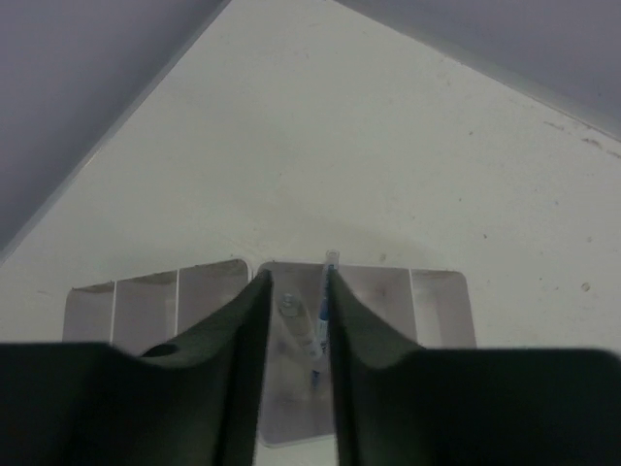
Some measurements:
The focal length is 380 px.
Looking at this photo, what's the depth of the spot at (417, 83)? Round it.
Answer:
Approximately 0.40 m.
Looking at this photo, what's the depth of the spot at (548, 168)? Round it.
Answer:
Approximately 0.37 m.
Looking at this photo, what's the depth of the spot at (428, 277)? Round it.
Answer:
Approximately 0.27 m.
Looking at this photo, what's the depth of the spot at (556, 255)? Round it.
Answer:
Approximately 0.35 m.
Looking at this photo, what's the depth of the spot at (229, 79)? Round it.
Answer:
Approximately 0.41 m.
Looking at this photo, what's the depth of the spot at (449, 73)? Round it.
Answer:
Approximately 0.41 m.
